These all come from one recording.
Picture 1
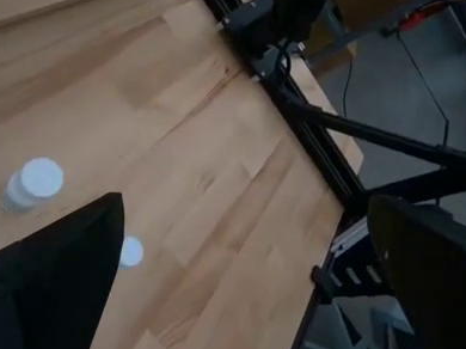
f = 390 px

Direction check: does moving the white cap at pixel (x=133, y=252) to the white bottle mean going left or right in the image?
Left
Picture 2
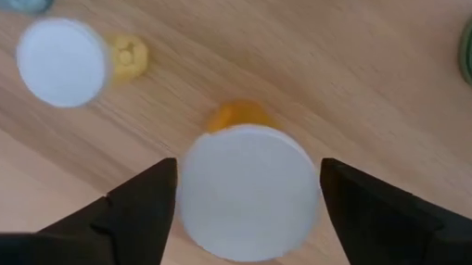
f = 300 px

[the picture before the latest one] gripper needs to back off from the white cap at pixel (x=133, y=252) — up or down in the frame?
Up
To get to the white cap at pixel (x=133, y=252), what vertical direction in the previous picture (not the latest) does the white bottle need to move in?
Down
